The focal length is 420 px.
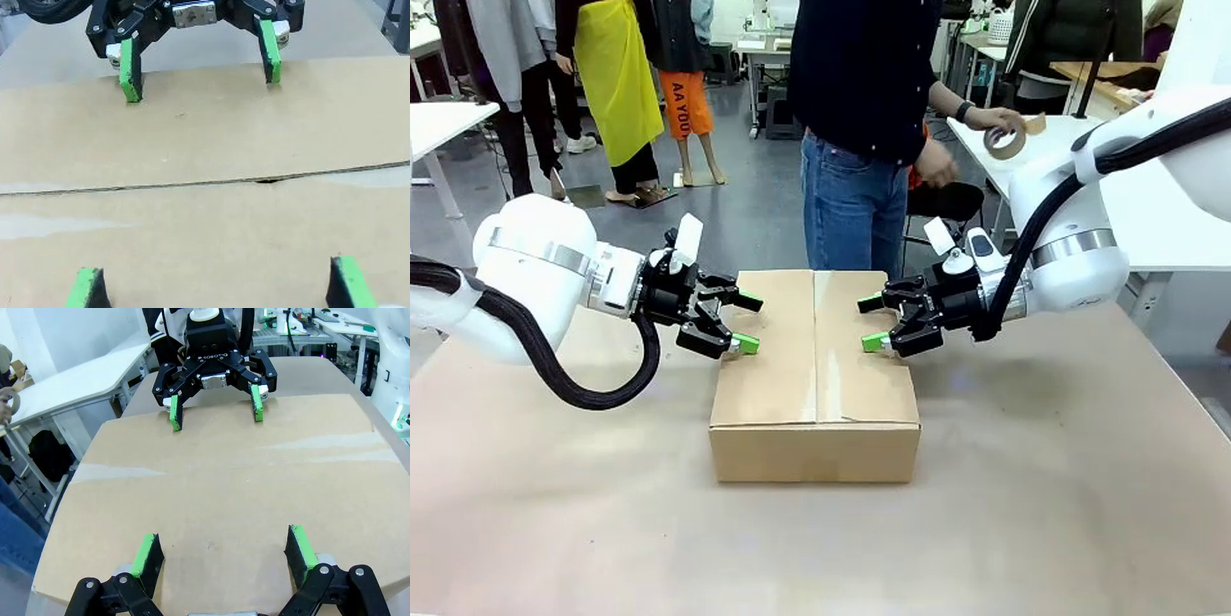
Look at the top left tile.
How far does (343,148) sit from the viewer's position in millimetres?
218

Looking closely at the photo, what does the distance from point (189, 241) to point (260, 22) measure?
0.164 meters

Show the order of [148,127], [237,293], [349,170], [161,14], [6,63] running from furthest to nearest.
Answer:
1. [6,63]
2. [161,14]
3. [148,127]
4. [349,170]
5. [237,293]

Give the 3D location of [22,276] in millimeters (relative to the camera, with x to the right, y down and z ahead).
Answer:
(-80, 54, 170)

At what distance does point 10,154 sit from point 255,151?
5.83 inches

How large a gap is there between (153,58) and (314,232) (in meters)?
0.412

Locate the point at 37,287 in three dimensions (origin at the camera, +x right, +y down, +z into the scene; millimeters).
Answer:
(-71, 57, 165)

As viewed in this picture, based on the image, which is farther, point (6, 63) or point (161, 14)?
point (6, 63)

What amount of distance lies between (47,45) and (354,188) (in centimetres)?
56.6

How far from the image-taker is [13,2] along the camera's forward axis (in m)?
2.129

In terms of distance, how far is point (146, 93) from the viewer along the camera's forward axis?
28.2 cm

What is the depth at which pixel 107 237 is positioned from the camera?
18.5 cm

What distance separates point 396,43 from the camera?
88.09 inches

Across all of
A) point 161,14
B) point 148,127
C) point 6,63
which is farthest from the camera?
point 6,63

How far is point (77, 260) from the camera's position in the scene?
0.175 m

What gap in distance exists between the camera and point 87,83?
11.88 inches

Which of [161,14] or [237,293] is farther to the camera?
[161,14]

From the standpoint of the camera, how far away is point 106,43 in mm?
292

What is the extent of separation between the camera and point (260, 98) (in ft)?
0.866

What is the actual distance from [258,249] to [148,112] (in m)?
0.126

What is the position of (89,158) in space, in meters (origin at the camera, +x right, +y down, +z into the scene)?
(-0.065, 0.002, 0.232)

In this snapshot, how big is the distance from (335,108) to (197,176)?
3.86 inches
